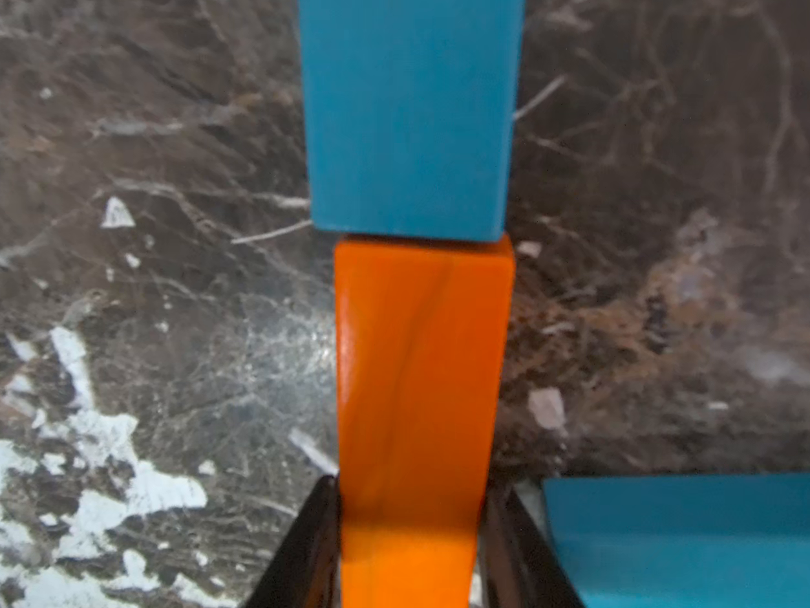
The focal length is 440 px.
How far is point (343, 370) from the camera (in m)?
0.077
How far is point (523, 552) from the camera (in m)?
0.070
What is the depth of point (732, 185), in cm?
7.1
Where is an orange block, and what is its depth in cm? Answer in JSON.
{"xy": [424, 298], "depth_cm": 7.0}
